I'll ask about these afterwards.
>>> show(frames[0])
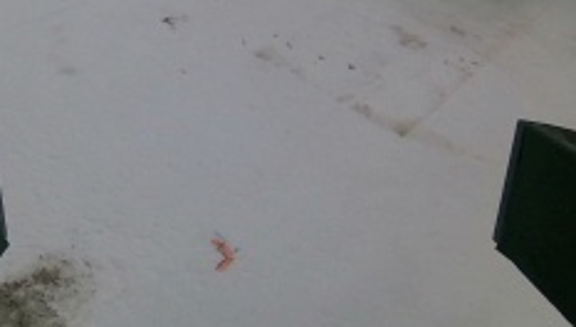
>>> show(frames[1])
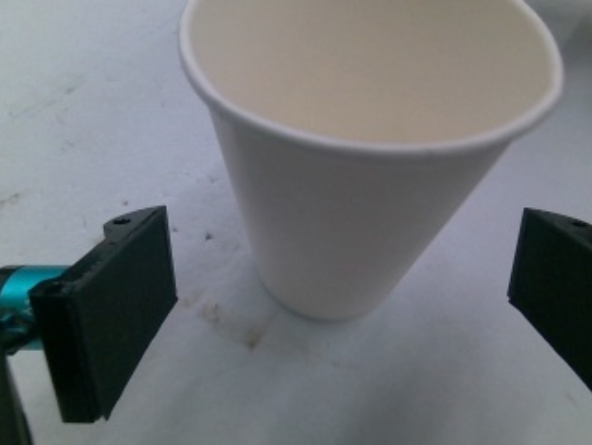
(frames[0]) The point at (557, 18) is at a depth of 31.3 centimetres.
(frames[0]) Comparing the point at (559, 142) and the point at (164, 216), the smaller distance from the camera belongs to the point at (559, 142).
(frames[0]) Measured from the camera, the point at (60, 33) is 22.8 centimetres away.
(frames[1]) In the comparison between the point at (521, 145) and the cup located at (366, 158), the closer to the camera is the cup located at (366, 158).
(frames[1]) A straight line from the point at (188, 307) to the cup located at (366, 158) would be 10.2 centimetres long.
